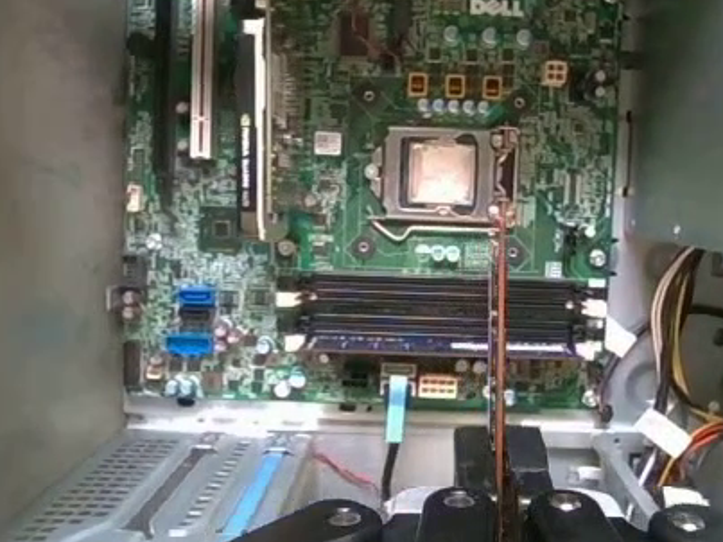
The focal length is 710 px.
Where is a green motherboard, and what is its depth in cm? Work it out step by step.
Location: (404, 65)
Endpoints: (127, 142), (613, 168)
Size in the image = √((613 − 127)² + (168 − 142)²) = 487 px
Real size ≈ 24.3 cm
Distance from the camera = focal length × real size ÷ size in the image = 710 × 24.3 ÷ 487 = 35.4 cm
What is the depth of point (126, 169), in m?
0.353
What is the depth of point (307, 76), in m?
0.352
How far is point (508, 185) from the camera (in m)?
0.354
